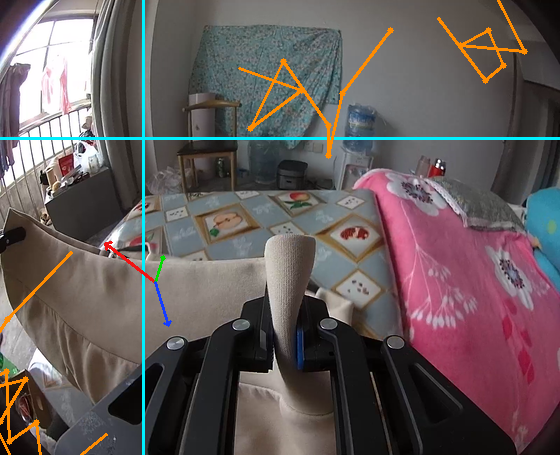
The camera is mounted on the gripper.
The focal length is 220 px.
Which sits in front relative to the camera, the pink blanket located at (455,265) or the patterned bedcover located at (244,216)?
pink blanket
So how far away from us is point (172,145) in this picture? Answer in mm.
1555
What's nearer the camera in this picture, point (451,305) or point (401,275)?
point (451,305)
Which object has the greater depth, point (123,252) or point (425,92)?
point (425,92)
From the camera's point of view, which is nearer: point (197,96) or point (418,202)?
point (418,202)
